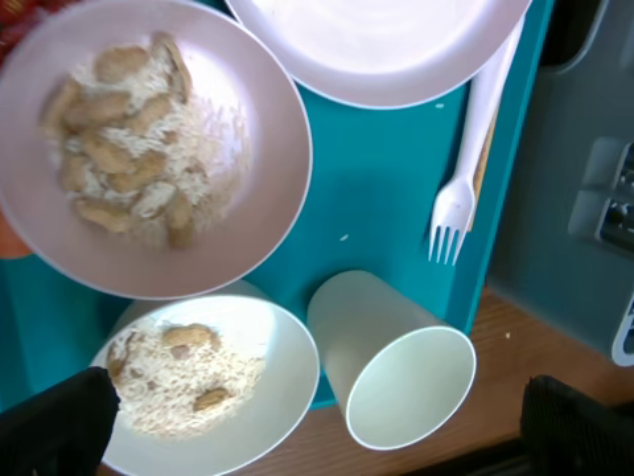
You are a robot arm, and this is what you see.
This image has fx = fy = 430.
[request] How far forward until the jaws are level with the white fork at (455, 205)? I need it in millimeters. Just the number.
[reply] 191
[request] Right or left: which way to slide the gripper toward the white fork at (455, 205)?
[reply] right
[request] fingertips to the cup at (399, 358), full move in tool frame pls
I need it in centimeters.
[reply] 5.0 to the right, 11.1 down and 13.5 forward
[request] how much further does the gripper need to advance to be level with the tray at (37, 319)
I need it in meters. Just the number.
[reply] 0.106
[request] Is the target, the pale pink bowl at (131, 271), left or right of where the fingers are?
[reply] left
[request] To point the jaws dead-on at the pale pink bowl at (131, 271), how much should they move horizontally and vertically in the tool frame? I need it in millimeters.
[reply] 80 to the left and 21 down
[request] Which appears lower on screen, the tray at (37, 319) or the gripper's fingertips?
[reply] the gripper's fingertips
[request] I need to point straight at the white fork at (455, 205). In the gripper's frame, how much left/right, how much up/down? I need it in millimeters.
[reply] 89 to the right and 32 down
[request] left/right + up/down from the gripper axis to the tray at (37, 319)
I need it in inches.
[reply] 5.7 to the left and 2.4 down
